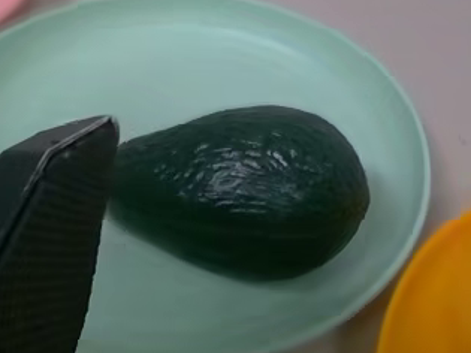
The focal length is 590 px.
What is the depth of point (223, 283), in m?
0.181
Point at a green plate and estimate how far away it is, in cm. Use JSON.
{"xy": [165, 62], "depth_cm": 27.2}
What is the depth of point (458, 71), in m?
0.289
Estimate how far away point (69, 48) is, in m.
0.271
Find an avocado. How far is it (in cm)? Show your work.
Position in the image: (244, 189)
Edge pixels: (231, 110), (248, 279)
Size in the image = sqrt((248 - 231)^2 + (279 - 110)^2) = 170 px
Physical size ≈ 5.3 cm
Depth = focal length * physical size / size in the image = 590 * 5.3 / 170 = 18.4 cm
